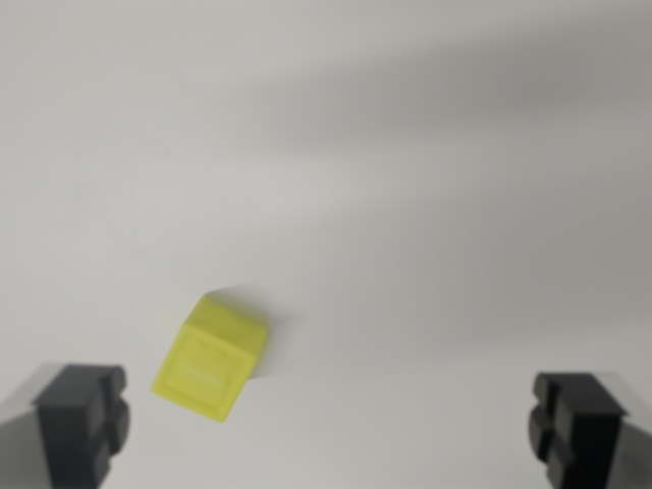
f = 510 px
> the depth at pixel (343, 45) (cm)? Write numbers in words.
thirty-four centimetres
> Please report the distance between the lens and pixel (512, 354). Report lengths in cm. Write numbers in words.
thirty-nine centimetres
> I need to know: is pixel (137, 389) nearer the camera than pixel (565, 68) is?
no
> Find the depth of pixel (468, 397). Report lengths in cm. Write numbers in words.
forty centimetres
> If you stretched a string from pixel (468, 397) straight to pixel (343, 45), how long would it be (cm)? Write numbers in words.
twenty-eight centimetres
